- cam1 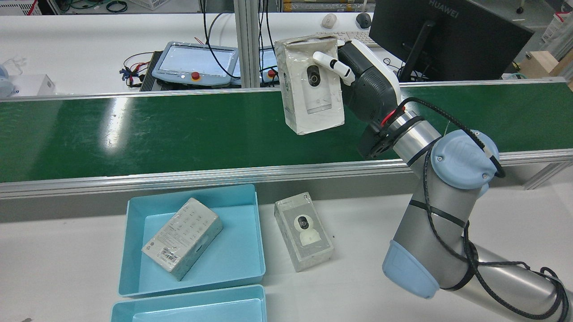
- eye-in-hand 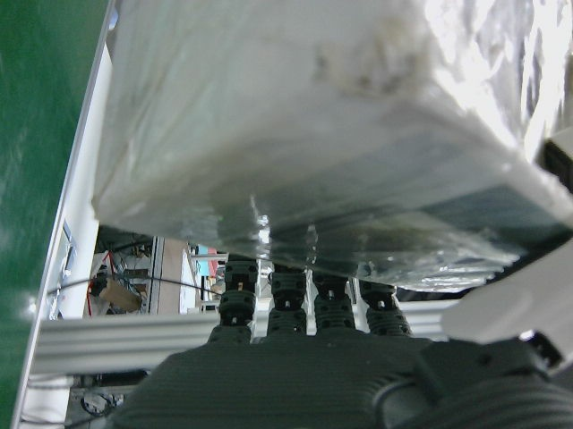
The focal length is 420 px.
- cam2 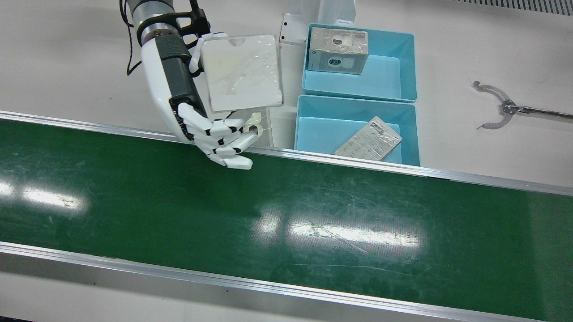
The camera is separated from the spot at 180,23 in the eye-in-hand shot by 10.1cm.
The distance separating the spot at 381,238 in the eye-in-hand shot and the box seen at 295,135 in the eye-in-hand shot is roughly 4.9cm.
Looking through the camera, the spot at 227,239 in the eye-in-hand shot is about 12.3cm away.
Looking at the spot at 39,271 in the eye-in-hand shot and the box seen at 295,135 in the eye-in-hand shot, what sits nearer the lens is the box seen at 295,135 in the eye-in-hand shot.
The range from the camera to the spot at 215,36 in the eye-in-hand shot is 9.3cm.
